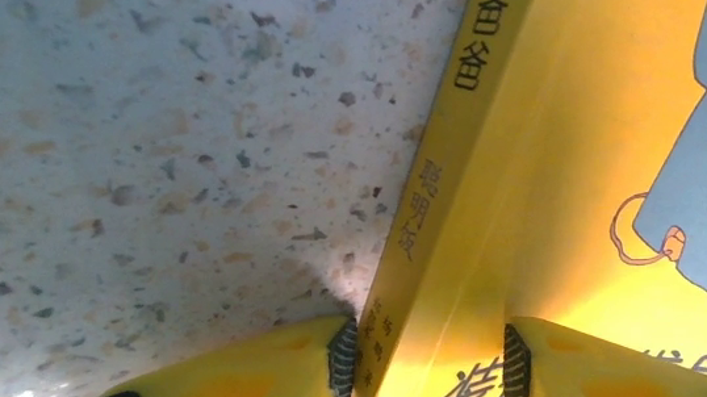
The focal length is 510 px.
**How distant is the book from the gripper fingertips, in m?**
approx. 0.05 metres

